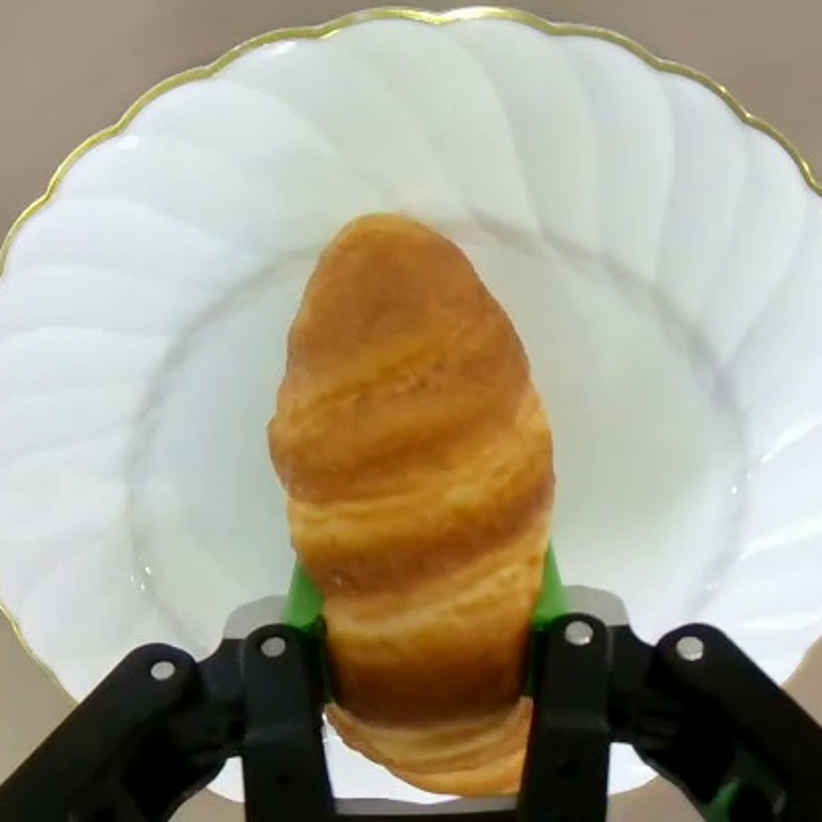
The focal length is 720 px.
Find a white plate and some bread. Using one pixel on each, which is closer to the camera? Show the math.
White plate: at (685, 363), depth: about 14.2 cm
Bread: at (412, 466), depth: about 11.3 cm
Compare the depths: 11.3 < 14.2
Answer: bread
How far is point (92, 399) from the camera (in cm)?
14.3
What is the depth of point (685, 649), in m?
0.10
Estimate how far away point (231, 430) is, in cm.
15.0
